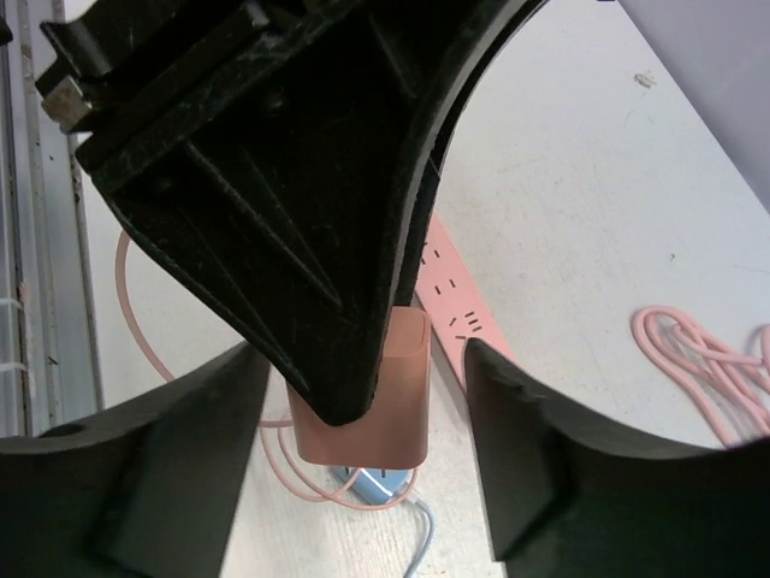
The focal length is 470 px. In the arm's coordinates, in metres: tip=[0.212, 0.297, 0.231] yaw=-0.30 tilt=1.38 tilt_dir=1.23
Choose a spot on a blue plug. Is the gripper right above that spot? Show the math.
Blue plug: pixel (375, 487)
Spot straight below the gripper: (365, 348)
Error right in the picture ≈ 0.041 m
Error up in the picture ≈ -0.021 m
Picture right, in the arm's axes = (cos(yaw), sin(yaw)) = (cos(-0.30), sin(-0.30)) = (0.955, -0.296)
Picture up, in the arm's axes = (-sin(yaw), cos(yaw)) = (0.296, 0.955)
Move = error right × picture right + error up × picture up = 0.041 × (0.955, -0.296) + (-0.021) × (0.296, 0.955) = (0.033, -0.032) m
Goal = tip + move = (0.212, 0.297) + (0.033, -0.032) = (0.245, 0.265) m
Length of the move = √(0.033² + (-0.032)²) = 0.046 m
Lined up (within 0.02 m)? 0.046 ≥ 0.02, so no
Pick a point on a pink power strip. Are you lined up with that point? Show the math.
Pink power strip: pixel (452, 301)
Spot straight below the gripper: (365, 348)
Error right in the picture ≈ 0.098 m
Error up in the picture ≈ 0.116 m
Picture right, in the arm's axes = (cos(yaw), sin(yaw)) = (cos(-0.30), sin(-0.30)) = (0.955, -0.296)
Picture up, in the arm's axes = (-sin(yaw), cos(yaw)) = (0.296, 0.955)
Move = error right × picture right + error up × picture up = 0.098 × (0.955, -0.296) + 0.116 × (0.296, 0.955) = (0.128, 0.082) m
Goal = tip + move = (0.212, 0.297) + (0.128, 0.082) = (0.340, 0.379) m
Length of the move = √(0.128² + 0.082²) = 0.152 m
Lined up (within 0.02 m)? 0.152 ≥ 0.02, so no
